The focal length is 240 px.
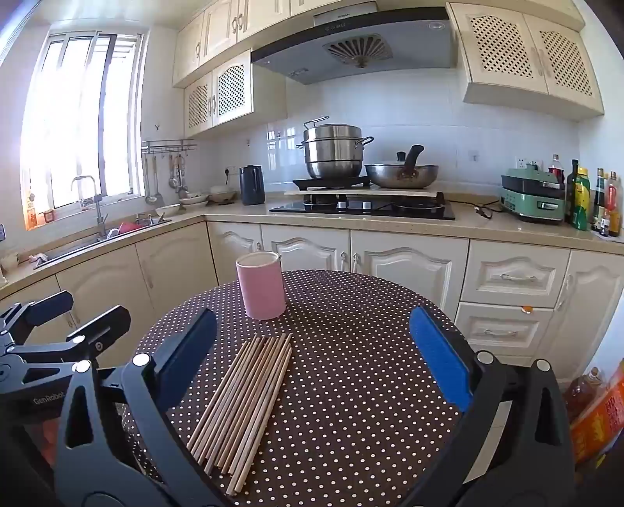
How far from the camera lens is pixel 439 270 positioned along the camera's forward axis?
2.326ft

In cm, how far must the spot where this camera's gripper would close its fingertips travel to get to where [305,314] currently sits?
33.0

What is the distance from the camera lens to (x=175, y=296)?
1.074m

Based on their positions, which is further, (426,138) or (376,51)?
(426,138)

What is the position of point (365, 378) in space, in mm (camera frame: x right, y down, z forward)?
(69, 185, 278)

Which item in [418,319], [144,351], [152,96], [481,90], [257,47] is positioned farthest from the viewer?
[152,96]

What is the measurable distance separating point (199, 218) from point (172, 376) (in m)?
1.259

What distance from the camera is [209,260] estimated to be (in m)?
1.269

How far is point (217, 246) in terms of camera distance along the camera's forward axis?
124.3 centimetres

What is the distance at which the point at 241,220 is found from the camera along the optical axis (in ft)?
3.543

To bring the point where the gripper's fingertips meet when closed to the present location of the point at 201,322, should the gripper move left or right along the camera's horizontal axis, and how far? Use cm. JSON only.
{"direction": "left", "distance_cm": 5.1}

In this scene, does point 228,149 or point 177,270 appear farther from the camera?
point 228,149

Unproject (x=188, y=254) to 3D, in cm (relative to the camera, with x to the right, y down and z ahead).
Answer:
(-65.4, 7.3, 114.2)

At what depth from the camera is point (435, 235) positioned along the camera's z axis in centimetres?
68.5

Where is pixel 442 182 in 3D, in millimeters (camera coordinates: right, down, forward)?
(682, -306, 1121)

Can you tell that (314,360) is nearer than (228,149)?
Yes

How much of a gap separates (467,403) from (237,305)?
1.601 feet

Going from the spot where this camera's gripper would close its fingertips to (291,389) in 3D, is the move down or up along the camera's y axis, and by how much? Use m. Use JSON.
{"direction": "down", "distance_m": 0.158}

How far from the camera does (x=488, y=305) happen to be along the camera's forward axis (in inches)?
25.27

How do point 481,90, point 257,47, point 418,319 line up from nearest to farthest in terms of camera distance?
point 418,319, point 481,90, point 257,47

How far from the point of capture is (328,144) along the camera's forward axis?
98.8 cm

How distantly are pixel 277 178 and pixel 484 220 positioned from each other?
133.4 centimetres

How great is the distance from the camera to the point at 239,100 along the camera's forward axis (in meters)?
1.221

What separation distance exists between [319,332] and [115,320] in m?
0.330

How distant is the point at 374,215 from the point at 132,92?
1857 millimetres

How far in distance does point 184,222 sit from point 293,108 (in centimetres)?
99.0

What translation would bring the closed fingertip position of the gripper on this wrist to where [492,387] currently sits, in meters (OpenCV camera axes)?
(0.056, 0.011, -0.079)
